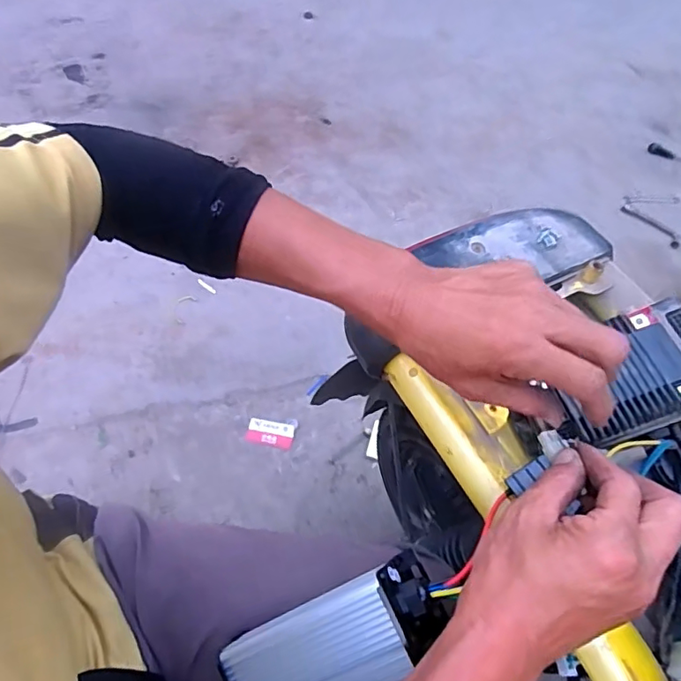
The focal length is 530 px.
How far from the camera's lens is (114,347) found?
42.50 inches

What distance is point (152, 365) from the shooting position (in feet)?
3.528

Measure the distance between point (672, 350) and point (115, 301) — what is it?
1.024 metres

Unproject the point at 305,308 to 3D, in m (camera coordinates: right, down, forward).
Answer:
(-0.077, -0.070, 1.146)

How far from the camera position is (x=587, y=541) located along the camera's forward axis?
0.289 m

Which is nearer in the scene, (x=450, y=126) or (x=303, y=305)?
(x=303, y=305)

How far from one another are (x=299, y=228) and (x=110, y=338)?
854mm

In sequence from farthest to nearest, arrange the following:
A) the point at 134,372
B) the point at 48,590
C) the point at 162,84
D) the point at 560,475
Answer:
the point at 162,84 > the point at 134,372 > the point at 48,590 > the point at 560,475

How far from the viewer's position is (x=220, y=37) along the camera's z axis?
65.93 inches

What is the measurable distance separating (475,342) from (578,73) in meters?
1.796

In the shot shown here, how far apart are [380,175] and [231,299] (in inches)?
22.24

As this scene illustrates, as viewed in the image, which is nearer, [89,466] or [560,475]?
[560,475]

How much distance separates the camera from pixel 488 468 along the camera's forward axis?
40.5 cm

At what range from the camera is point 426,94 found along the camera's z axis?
1.696m

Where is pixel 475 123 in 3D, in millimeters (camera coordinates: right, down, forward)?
(384, -619, 1513)

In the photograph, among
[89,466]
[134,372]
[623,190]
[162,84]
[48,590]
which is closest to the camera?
[48,590]

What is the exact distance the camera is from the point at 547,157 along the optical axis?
1480 millimetres

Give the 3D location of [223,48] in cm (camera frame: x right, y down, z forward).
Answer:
(-36.5, -91.2, 161.5)

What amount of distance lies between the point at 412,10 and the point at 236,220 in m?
1.794

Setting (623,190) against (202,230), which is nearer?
(202,230)

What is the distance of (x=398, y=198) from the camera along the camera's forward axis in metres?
1.471

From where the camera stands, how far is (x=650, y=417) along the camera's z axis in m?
0.415

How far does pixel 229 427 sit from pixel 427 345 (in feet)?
2.455
